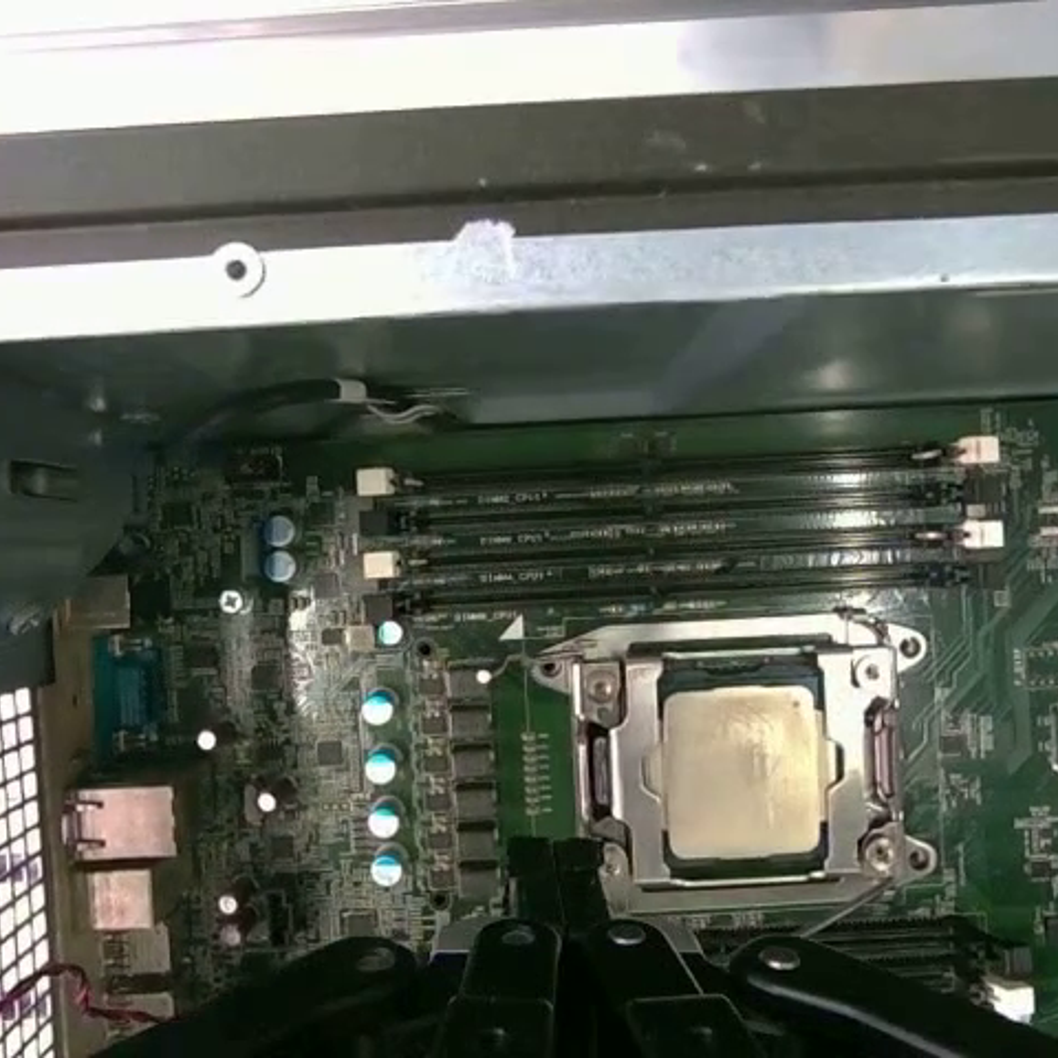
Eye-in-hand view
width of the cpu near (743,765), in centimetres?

4.0 centimetres.

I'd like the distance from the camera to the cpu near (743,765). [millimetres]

220 millimetres.

